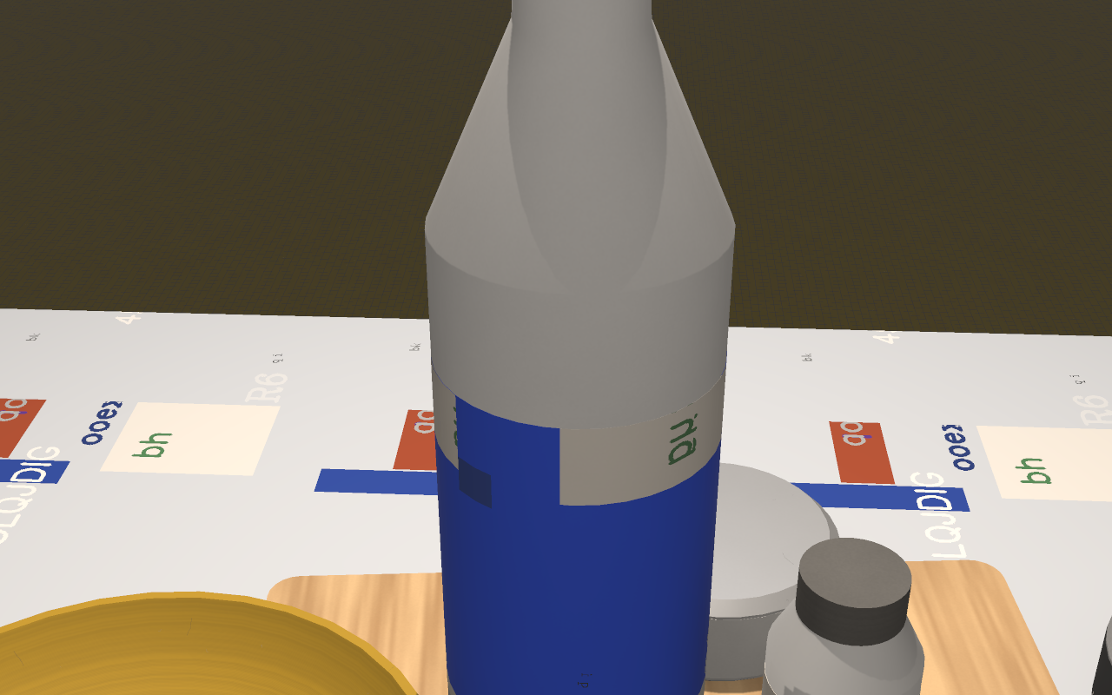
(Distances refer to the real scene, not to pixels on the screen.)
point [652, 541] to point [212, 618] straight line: 16.6 cm
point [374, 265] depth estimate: 256.9 cm
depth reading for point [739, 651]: 47.3 cm
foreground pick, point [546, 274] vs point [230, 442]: Point [546, 274]
